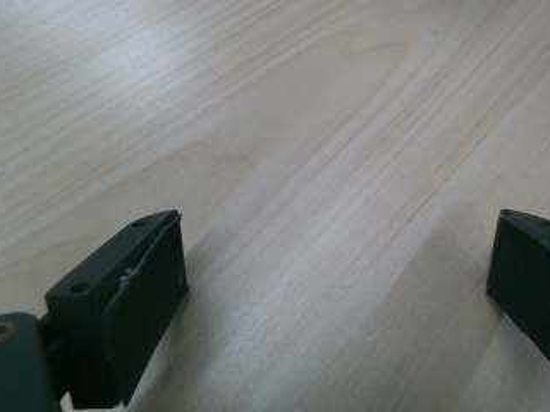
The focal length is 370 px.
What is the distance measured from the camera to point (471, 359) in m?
0.092

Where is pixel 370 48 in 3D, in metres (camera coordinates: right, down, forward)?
(0.038, -0.063, 0.146)

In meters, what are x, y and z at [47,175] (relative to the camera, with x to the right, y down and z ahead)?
(-0.073, -0.010, 0.124)

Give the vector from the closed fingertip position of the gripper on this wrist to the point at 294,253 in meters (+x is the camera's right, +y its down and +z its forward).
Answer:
(-0.012, 0.007, -0.004)

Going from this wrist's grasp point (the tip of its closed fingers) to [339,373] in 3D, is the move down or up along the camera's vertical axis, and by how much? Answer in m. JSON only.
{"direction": "down", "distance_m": 0.036}

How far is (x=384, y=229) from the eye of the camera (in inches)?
4.33

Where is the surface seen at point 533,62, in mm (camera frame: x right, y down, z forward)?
(102, -57, 140)

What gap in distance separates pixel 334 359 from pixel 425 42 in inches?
5.01

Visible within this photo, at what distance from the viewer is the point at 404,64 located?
0.463ft

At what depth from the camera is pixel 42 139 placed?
0.430 feet

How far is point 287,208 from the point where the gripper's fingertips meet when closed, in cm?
1.5

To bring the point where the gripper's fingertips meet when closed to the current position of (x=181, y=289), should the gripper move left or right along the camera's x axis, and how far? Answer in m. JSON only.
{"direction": "left", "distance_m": 0.043}

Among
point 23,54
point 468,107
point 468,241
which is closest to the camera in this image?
point 468,241

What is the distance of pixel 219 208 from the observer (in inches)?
4.55

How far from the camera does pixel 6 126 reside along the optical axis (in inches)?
5.29

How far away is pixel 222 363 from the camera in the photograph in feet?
0.312

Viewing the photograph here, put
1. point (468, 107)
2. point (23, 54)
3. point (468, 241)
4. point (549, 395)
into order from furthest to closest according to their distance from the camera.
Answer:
point (23, 54), point (468, 107), point (468, 241), point (549, 395)

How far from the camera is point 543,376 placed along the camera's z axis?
0.088 metres

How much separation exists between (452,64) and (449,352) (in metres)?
0.108

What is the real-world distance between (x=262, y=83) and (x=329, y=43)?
34mm

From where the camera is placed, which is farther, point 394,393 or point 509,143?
point 509,143

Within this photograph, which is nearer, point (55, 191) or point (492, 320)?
point (492, 320)

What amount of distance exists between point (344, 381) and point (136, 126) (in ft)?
0.344

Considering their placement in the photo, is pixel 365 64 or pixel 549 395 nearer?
pixel 549 395

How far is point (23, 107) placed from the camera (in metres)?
0.138
